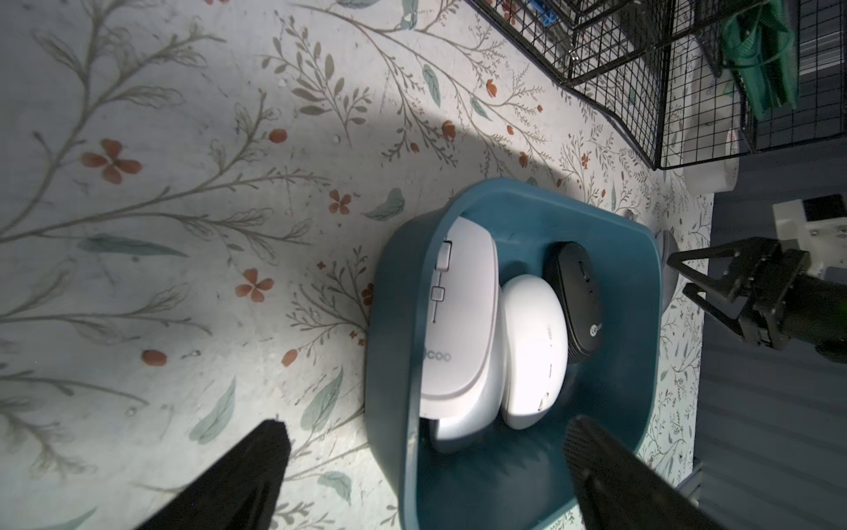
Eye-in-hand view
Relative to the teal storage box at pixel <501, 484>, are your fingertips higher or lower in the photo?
higher
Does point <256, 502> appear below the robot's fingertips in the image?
yes
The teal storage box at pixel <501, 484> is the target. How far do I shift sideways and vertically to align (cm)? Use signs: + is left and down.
-4.7, +10.1
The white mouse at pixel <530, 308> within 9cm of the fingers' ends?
no
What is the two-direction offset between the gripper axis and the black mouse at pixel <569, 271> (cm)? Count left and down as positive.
-12.0, +2.5
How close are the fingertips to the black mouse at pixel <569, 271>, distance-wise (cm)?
19.3
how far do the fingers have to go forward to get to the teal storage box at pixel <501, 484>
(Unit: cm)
4.0
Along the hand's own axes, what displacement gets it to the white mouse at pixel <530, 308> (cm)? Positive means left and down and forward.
-7.5, +2.9, +10.7
